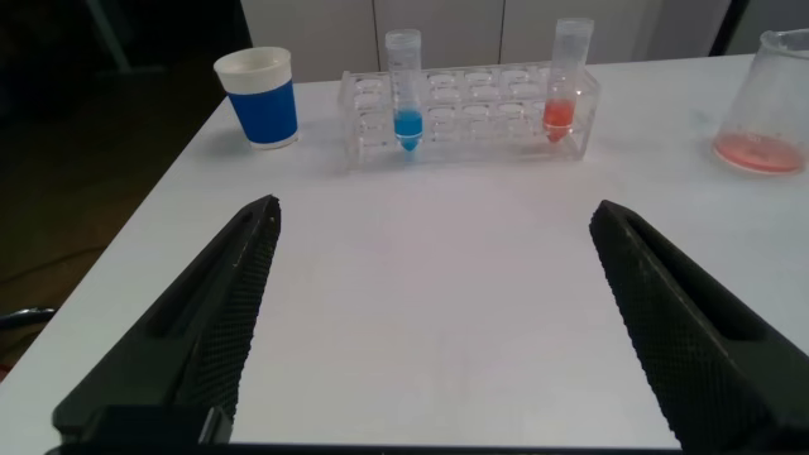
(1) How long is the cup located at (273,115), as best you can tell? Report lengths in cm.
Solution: 10.9 centimetres
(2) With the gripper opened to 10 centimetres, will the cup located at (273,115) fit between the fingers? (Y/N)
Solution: Y
